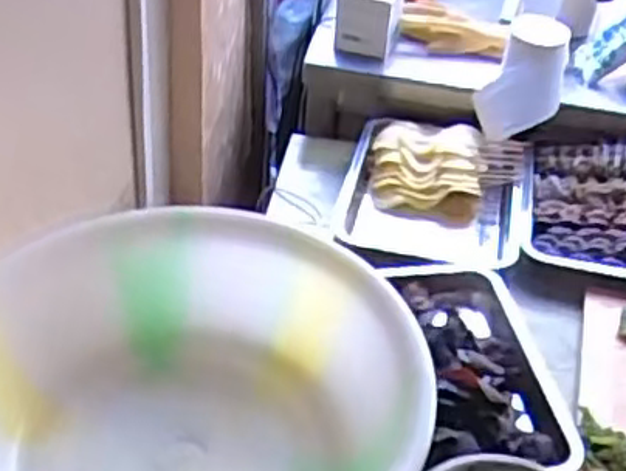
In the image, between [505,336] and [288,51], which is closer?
[505,336]

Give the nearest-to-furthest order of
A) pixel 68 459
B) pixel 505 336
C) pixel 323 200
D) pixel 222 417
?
pixel 68 459, pixel 222 417, pixel 505 336, pixel 323 200

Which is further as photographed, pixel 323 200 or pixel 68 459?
pixel 323 200

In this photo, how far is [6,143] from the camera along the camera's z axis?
134.7 cm

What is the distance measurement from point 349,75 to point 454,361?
25.49 inches

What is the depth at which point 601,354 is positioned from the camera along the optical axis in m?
1.190

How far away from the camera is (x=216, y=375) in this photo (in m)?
0.917

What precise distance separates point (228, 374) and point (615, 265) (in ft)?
2.136

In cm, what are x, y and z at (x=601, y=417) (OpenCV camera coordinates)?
(34.1, 21.4, 109.2)

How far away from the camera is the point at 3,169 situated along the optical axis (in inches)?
54.14

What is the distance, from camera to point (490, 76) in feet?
5.213

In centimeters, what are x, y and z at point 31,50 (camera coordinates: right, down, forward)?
(-38.2, -25.2, 126.9)

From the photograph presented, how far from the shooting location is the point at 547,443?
1.051m

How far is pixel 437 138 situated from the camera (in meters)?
1.541

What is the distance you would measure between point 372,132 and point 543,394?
0.601 meters

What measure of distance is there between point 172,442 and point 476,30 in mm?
1075

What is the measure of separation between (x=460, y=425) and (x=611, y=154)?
63.4cm

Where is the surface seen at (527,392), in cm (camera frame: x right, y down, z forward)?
(25.8, 18.9, 111.4)

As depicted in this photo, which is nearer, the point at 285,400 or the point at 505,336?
the point at 285,400

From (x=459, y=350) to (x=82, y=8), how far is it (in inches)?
26.13

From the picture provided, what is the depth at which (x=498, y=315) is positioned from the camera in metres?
1.203

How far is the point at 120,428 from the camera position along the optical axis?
33.68 inches

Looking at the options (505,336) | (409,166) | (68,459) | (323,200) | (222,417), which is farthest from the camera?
(323,200)
